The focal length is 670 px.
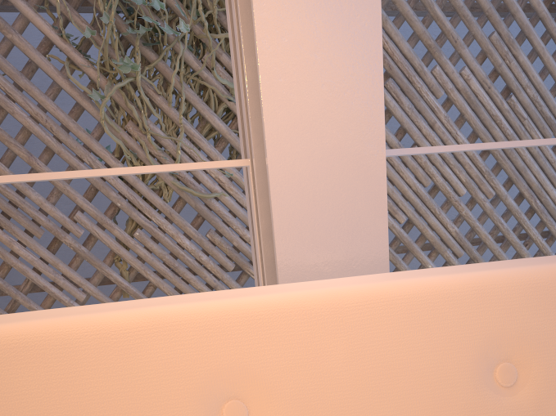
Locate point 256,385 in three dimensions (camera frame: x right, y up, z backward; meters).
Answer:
(-0.02, -0.12, -0.49)

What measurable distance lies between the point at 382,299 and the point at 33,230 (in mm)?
1953

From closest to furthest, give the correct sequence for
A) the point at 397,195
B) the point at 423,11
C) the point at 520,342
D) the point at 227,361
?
the point at 227,361 → the point at 520,342 → the point at 397,195 → the point at 423,11

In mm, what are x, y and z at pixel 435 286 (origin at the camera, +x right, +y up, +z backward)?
(122, -55, -550)

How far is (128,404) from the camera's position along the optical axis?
1.55 feet

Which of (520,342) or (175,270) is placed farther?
(175,270)

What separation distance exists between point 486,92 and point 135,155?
1.31 metres

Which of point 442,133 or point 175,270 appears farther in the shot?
point 442,133

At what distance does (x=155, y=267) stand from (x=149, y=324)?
1.94 metres

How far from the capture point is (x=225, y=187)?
2.51 metres

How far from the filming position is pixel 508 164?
2.87 m

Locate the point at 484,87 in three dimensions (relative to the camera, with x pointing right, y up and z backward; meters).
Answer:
(0.75, 0.40, -2.86)

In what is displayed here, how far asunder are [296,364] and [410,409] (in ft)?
0.31

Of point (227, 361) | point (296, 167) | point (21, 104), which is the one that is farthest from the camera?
point (21, 104)

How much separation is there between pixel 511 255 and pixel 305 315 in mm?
3995

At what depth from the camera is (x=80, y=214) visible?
2349 millimetres

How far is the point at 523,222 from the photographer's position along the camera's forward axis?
2.89 meters

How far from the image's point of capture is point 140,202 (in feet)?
7.90

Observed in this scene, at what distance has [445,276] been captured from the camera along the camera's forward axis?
0.56m

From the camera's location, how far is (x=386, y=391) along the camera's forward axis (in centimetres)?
51

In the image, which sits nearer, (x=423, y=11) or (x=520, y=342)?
(x=520, y=342)

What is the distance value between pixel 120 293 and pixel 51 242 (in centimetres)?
26

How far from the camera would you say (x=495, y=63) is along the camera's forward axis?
2866 millimetres
